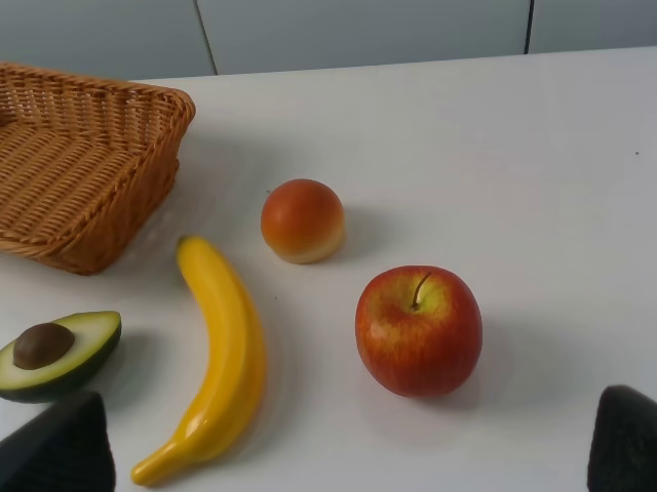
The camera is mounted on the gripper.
Which side of the fingers is the apple on, and how far over? I need it in inches. Right by 1.9 inches
Along the gripper's pointing direction, how far is the fingertip plane from the apple? I need it in inches. Approximately 8.1 inches
